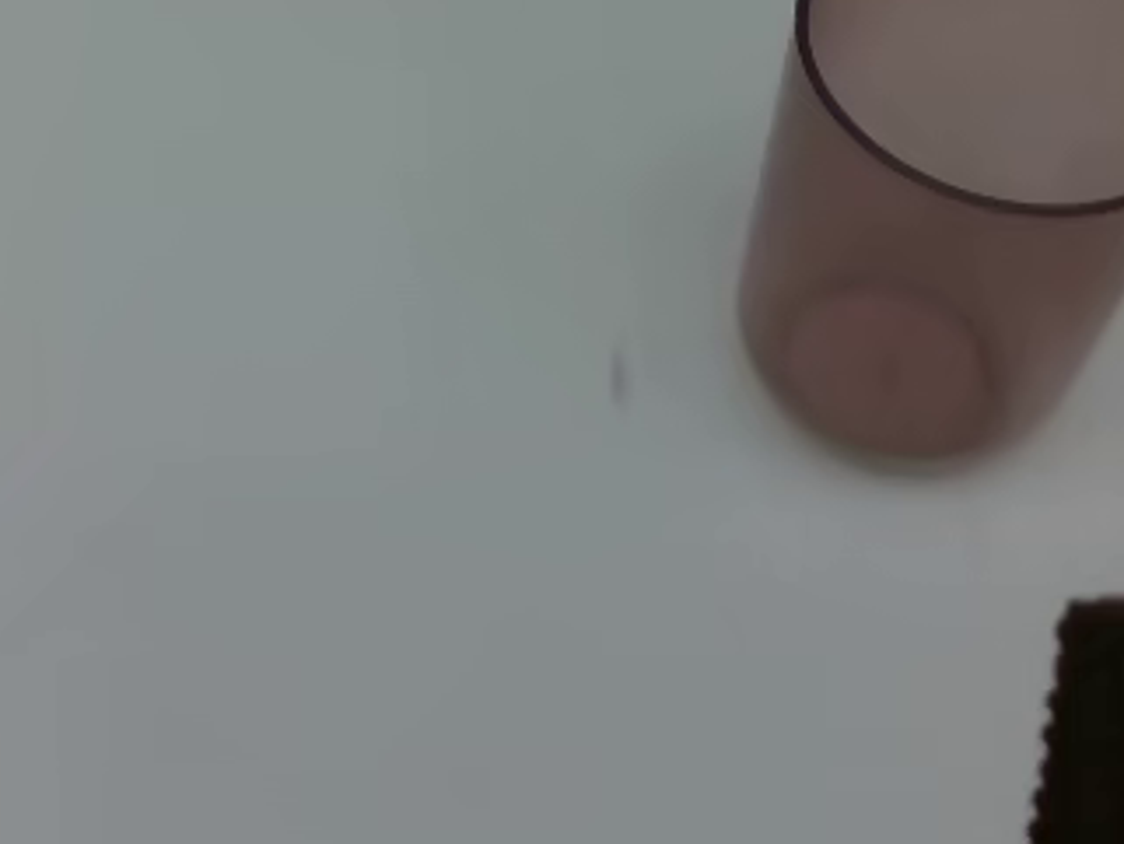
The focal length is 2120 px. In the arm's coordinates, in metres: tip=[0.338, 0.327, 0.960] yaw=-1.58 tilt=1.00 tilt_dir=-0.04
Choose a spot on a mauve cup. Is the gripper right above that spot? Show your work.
Mauve cup: at (1003, 106)
Spot straight below the gripper: below the image
Gap right in the image ≈ 0.114 m
Gap up in the image ≈ 0.175 m
Image right, in the arm's axes = (cos(yaw), sin(yaw)) = (cos(-1.58), sin(-1.58)) = (-0.009, -1.000)
Image up, in the arm's axes = (-sin(yaw), cos(yaw)) = (1.000, -0.009)
Move = gap right · image right + gap up · image up = 0.114 · (-0.009, -1.000) + 0.175 · (1.000, -0.009) = (0.174, -0.116) m
Target = tip + move = (0.338, 0.327) + (0.174, -0.116) = (0.512, 0.211) m
Length of the move = √(0.174² + (-0.116)²) = 0.209 m
Lined up (within 0.02 m)? 0.209 ≥ 0.02, so no
